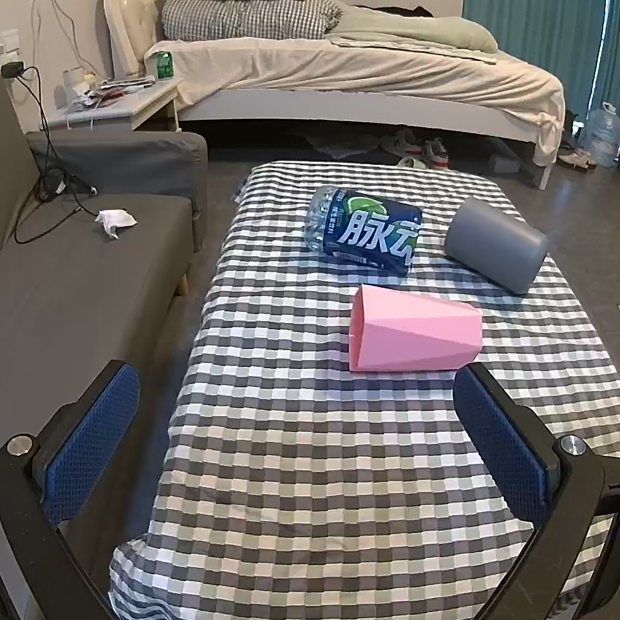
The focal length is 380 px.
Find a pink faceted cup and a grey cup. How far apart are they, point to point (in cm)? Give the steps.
Pink faceted cup: pixel (412, 330), depth ≈ 25.3 cm
Grey cup: pixel (496, 242), depth ≈ 34.1 cm
Gap across the image ≈ 13.5 cm
Depth gap = 34.1 − 25.3 = 8.8 cm
Distance = √(gap across the image² + depth gap²) = √(13.5² + 8.8²) = 16.1 cm
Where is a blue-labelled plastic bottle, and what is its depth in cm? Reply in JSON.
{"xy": [366, 232], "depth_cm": 35.4}
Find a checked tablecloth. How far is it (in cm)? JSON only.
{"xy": [341, 481], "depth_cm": 21.4}
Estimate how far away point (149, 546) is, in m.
0.170
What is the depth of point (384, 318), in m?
0.253
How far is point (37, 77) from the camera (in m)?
0.961
